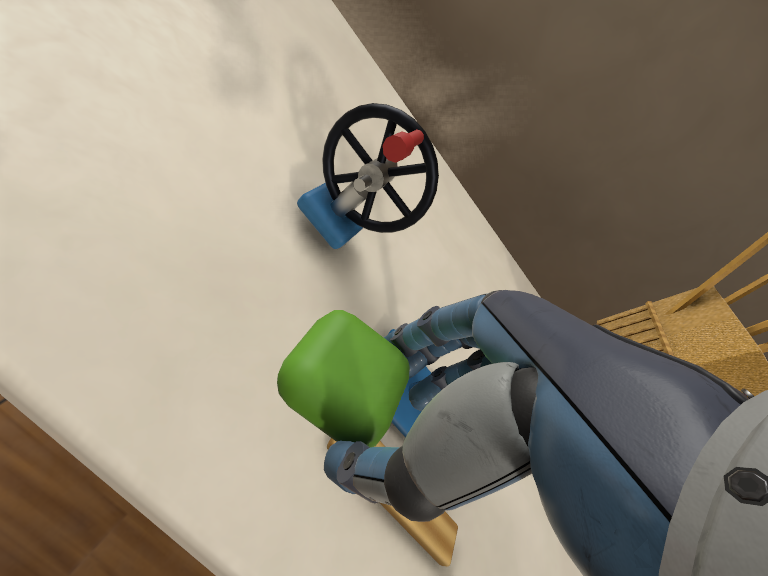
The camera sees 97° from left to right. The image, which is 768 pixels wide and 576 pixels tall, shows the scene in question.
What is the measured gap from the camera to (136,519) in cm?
81.0

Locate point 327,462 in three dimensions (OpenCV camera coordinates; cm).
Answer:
(-2.1, 6.4, 12.6)

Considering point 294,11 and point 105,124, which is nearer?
point 105,124

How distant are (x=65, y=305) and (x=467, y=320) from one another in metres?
0.323

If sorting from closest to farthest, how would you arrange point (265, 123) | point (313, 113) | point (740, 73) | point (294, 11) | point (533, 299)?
point (533, 299) < point (265, 123) < point (313, 113) < point (294, 11) < point (740, 73)

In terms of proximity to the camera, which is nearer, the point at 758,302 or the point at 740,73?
the point at 740,73

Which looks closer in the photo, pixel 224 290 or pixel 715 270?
pixel 224 290

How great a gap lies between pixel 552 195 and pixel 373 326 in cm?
175.8

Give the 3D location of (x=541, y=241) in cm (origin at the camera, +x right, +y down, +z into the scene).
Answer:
(94.0, -27.7, 203.2)

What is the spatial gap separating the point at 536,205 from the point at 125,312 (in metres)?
2.034

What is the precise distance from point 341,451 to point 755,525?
0.107 metres

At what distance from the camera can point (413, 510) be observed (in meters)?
0.085

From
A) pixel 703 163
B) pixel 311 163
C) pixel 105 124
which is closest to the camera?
pixel 105 124

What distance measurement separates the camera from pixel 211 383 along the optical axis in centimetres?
32.6

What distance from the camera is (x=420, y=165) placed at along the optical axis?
0.420m

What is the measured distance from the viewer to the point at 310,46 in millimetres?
750

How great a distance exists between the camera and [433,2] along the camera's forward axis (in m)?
1.655

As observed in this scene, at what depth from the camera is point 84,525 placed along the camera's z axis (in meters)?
0.749

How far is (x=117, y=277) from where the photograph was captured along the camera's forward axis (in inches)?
12.11

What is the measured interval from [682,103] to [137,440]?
85.01 inches

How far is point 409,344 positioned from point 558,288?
2.255 meters

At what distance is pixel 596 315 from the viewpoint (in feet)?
6.996

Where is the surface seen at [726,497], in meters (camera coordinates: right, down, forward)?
(0.037, 0.023, 0.037)
